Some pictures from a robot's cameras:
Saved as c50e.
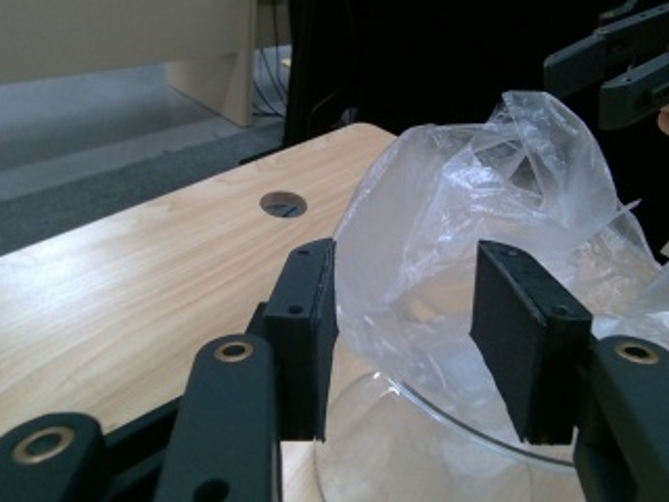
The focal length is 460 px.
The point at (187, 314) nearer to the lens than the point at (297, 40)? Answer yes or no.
yes

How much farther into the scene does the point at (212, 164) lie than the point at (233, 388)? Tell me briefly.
Something like 1694 millimetres.

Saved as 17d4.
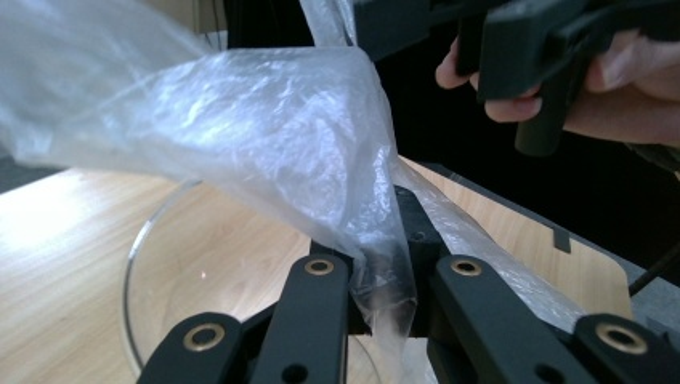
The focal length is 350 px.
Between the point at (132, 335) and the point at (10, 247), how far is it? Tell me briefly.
roughly 146 millimetres

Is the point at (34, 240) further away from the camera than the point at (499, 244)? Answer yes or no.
no

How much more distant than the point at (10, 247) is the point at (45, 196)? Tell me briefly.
50 millimetres, approximately.

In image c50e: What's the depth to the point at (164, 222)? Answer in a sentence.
I'd estimate 433 millimetres.

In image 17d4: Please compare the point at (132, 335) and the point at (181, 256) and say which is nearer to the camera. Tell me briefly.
Closer: the point at (132, 335)

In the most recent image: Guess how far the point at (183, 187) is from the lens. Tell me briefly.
Depth: 398 millimetres.

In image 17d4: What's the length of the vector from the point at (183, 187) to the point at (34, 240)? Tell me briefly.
~139 millimetres

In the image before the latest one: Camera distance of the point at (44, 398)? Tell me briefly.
Roughly 288 millimetres from the viewpoint.

